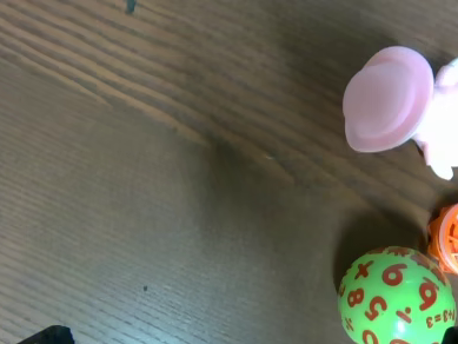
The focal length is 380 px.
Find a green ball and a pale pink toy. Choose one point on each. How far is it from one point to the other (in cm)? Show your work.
Green ball: at (397, 305), depth ≈ 19.8 cm
Pale pink toy: at (450, 112), depth ≈ 23.6 cm
Offset across the image ≈ 12.0 cm
Depth offset = 23.6 - 19.8 = 3.8 cm
Distance = √(offset across the image² + depth offset²) = √(12.0² + 3.8²) = 12.6 cm
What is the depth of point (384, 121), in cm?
22.4
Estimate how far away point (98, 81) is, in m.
0.26
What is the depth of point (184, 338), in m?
0.25
